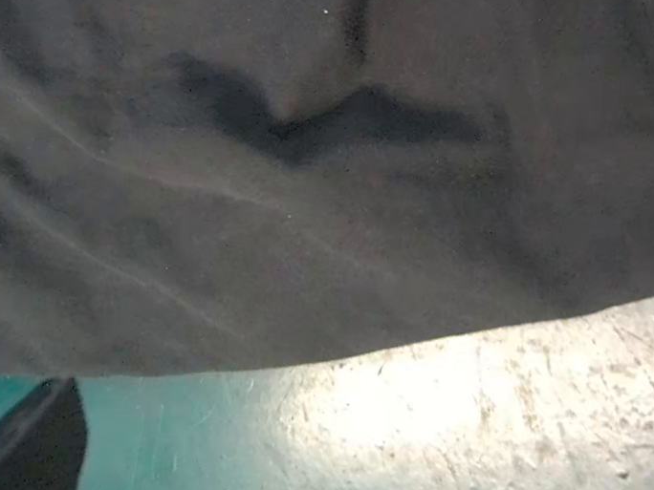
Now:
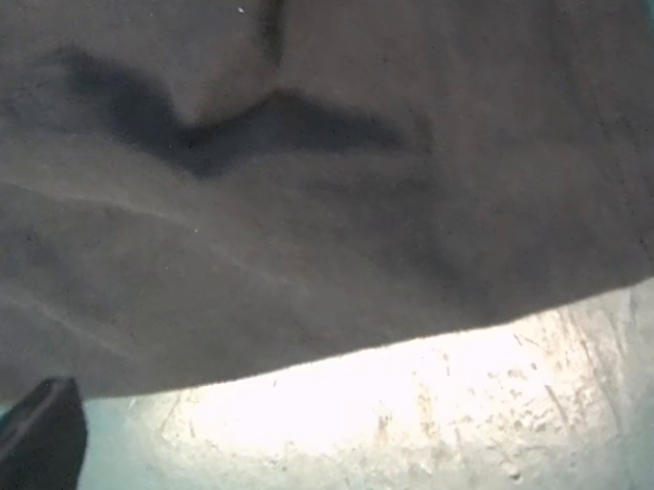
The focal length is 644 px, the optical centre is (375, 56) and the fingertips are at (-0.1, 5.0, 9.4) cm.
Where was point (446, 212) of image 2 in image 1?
[525, 203]
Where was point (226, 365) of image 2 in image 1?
[320, 346]
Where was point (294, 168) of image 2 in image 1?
[378, 159]
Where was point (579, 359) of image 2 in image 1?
out of view
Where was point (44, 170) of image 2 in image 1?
[159, 161]
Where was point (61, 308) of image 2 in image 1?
[175, 288]
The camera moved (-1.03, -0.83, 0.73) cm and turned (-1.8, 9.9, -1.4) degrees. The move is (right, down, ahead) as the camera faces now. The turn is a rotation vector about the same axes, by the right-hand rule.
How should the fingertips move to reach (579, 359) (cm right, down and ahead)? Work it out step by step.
Same point in image 1: out of view, so can't triangulate
Estimated depth ≈ 19.8 cm
Right of the camera ≈ 6.3 cm
Down from the camera ≈ 8.8 cm
Offset = (right, down, depth) - fingertips = (6.3, 8.8, 19.8) - (-0.1, 5.0, 9.4) = (6.4, 3.8, 10.4) cm
Would closing now pinch that exact spot? no
